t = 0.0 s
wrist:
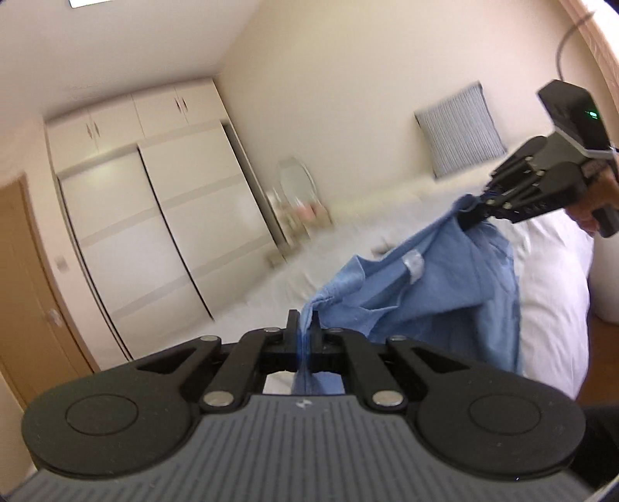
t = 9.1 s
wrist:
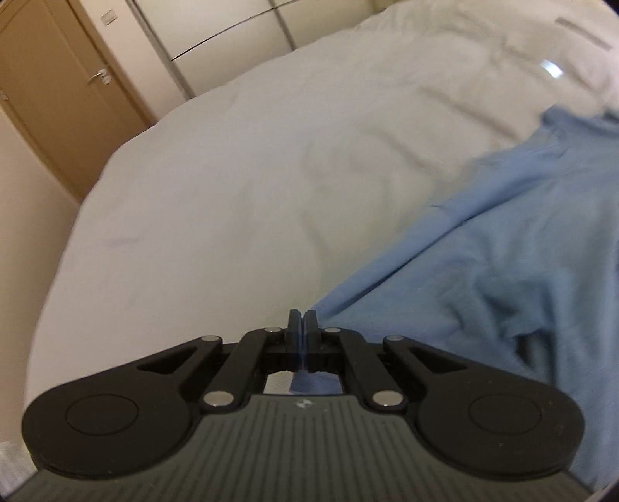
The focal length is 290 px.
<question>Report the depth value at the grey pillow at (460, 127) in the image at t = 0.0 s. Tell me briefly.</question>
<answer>Somewhere near 116 cm.</answer>
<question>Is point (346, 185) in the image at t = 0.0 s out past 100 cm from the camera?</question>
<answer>yes</answer>
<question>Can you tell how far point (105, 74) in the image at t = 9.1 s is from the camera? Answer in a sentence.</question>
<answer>It's about 120 cm away.</answer>
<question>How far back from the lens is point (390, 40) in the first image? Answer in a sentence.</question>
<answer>It's 129 cm away.</answer>
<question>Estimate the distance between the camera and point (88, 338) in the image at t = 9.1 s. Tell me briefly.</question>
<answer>Maybe 30 cm.</answer>
